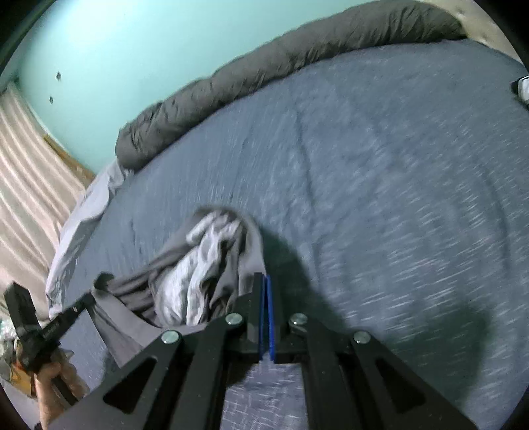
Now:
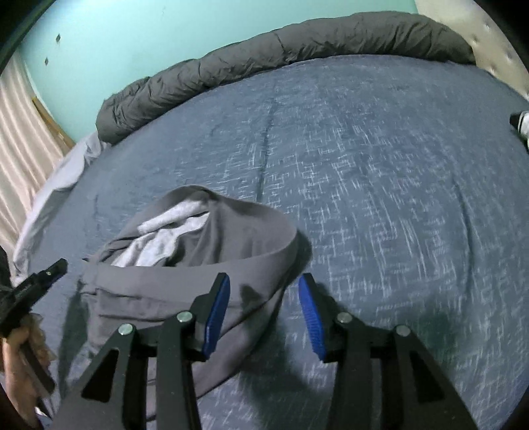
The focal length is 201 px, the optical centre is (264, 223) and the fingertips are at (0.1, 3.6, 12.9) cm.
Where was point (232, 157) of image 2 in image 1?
[274, 165]
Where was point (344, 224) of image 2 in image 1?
[394, 213]
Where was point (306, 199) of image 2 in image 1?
[356, 195]
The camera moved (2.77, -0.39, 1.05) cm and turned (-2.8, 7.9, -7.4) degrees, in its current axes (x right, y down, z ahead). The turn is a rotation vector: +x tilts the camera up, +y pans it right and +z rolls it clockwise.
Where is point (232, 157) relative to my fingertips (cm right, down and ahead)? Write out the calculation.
Match in image 1: (274, 165)
Lens distortion: too large to triangulate
Depth ≈ 24.6 cm
Right of the camera ≈ -4.0 cm
Down from the camera ≈ -8.4 cm
Offset = (right, down, depth) - fingertips = (-4.0, -8.4, 24.6) - (0.1, 3.6, 12.9) = (-4.1, -12.0, 11.7) cm
Between the fingers? no
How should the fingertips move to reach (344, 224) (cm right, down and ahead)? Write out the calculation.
Match in image 1: (394, 213)
Lens distortion: too large to triangulate
Depth ≈ 14.2 cm
Right of the camera ≈ 6.0 cm
Down from the camera ≈ 0.1 cm
Offset = (right, down, depth) - fingertips = (6.0, 0.1, 14.2) - (0.1, 3.6, 12.9) = (5.9, -3.5, 1.3) cm
Between the fingers? no
